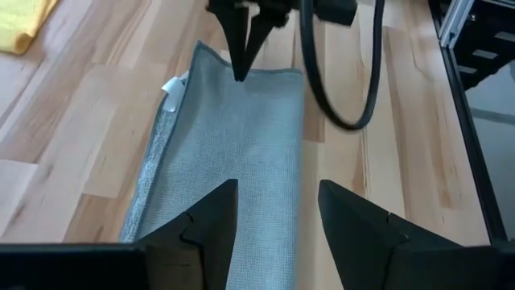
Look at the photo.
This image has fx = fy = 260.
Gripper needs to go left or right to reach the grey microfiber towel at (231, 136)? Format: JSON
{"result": "left"}
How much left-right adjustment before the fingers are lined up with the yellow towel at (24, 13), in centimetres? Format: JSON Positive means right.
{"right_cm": -26.7}
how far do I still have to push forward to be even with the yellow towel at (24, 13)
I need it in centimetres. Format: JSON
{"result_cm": 21.8}
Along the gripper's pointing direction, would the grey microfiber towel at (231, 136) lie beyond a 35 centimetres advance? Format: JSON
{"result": false}
